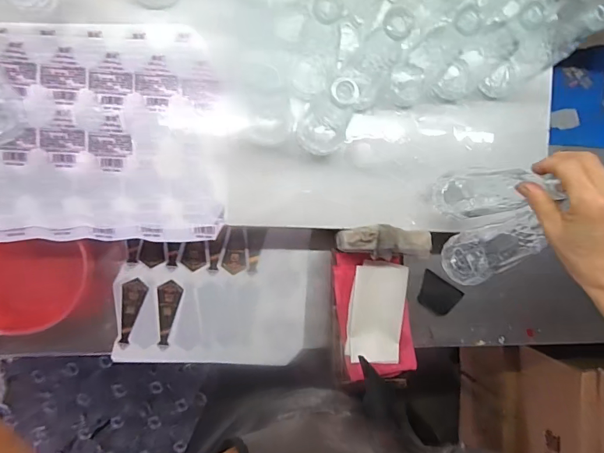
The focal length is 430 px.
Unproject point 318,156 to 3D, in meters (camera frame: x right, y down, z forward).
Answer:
(0.025, -0.102, 0.627)

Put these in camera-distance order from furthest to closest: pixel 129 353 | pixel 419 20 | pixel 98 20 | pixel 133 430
pixel 133 430, pixel 129 353, pixel 98 20, pixel 419 20

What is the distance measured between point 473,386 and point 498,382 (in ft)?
0.456

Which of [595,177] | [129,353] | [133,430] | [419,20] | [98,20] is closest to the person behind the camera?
[595,177]

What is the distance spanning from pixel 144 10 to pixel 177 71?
0.091 m

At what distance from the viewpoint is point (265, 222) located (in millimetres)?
627

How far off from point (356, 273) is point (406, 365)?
0.169 meters

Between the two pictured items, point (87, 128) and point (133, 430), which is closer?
point (87, 128)

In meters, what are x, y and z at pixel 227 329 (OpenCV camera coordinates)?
(-0.121, 0.169, 0.712)

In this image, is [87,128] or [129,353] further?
[129,353]

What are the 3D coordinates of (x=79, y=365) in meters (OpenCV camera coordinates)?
(-0.526, 0.332, 1.057)

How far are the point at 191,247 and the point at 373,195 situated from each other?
306mm

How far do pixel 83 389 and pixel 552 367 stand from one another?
3.591 ft

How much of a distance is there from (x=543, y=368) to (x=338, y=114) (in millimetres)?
776

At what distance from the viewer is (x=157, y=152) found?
0.592 m

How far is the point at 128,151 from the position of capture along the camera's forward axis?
58.8cm

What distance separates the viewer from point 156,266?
2.319ft

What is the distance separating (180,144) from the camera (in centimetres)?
59.5

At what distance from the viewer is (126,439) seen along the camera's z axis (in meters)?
1.116

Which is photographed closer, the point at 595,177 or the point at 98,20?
the point at 595,177

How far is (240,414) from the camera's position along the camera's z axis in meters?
0.560

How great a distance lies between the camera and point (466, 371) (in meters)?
1.233

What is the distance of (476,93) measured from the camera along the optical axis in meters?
0.606
